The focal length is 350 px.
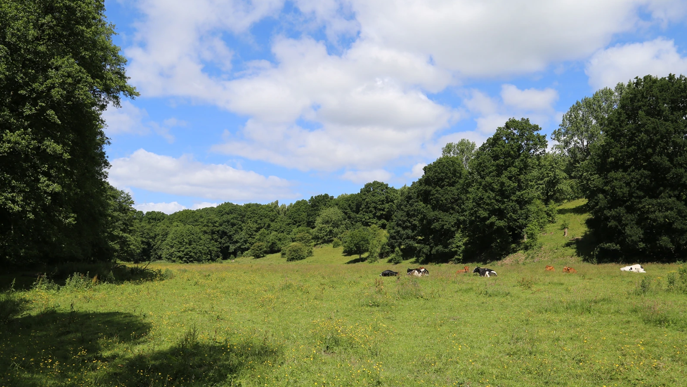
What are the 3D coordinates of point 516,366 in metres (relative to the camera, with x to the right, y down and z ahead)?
(4.36, 4.36, 8.75)

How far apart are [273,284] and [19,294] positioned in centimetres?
1297

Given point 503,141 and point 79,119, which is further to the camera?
point 503,141

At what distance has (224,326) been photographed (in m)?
13.0

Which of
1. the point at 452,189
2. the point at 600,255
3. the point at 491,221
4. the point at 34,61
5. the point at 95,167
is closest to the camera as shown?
the point at 34,61

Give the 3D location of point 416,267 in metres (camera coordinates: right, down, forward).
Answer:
(9.65, 9.73, 45.92)

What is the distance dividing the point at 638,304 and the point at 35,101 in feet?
90.9

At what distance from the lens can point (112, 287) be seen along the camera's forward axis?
20.5 m

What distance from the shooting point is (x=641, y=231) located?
28.5 meters

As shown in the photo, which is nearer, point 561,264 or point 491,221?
point 561,264

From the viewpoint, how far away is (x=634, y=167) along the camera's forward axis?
30.2 m

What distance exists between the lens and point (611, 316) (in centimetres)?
1215

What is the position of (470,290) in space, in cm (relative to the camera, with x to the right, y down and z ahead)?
(709, 538, 1936)

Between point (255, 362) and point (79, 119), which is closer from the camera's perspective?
point (255, 362)

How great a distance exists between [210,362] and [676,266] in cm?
2926

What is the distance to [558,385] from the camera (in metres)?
7.70

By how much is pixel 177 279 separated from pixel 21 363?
58.2 feet

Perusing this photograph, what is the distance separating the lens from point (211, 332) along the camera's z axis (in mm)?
12186

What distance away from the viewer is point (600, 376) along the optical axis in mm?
7929

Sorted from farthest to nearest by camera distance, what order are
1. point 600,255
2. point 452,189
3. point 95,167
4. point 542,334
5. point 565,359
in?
point 452,189
point 600,255
point 95,167
point 542,334
point 565,359

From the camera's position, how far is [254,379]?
835 centimetres

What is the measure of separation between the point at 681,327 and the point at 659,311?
1.16 meters

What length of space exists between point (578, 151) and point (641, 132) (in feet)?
117
